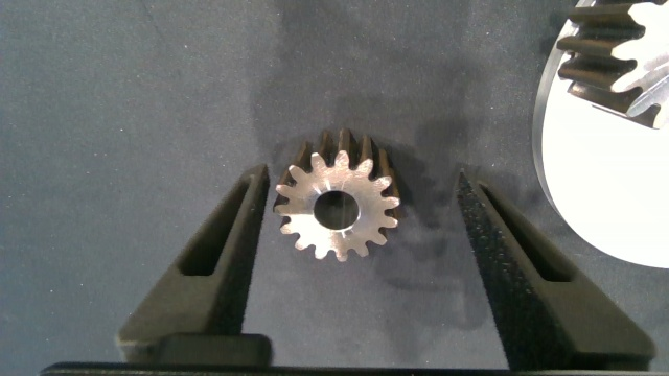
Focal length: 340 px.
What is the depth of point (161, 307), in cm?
6.8
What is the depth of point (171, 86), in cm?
12.6
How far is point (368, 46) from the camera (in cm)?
11.7
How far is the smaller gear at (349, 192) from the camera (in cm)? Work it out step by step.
Actual size: about 3.9 cm
Edge pixels: (276, 211), (393, 181)
Apparent size = sqrt((393 - 276)^2 + (211 - 181)^2) = 121 px
Distance from the camera = focal length * actual size / apparent size = 340 * 3.9 / 121 = 11.0 cm
